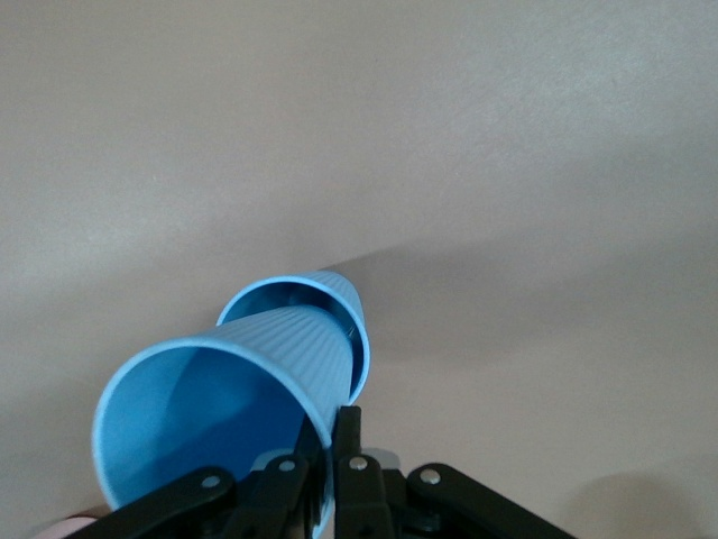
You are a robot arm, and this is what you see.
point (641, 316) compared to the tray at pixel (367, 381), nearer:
no tray in view
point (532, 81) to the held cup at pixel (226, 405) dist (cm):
28
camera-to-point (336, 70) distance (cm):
30
